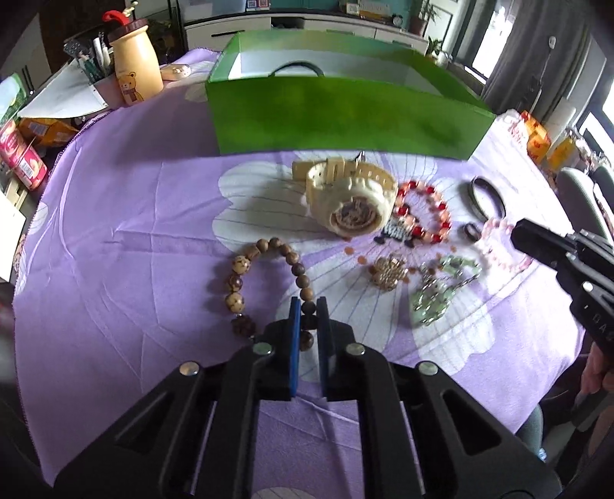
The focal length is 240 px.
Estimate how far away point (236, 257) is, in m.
0.141
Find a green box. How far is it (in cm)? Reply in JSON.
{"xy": [380, 96], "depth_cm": 15.2}
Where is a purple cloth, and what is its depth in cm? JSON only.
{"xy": [141, 219], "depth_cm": 15.2}
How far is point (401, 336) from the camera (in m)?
0.132
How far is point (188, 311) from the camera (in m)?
0.127
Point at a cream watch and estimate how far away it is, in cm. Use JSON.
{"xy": [350, 196], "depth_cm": 13.2}
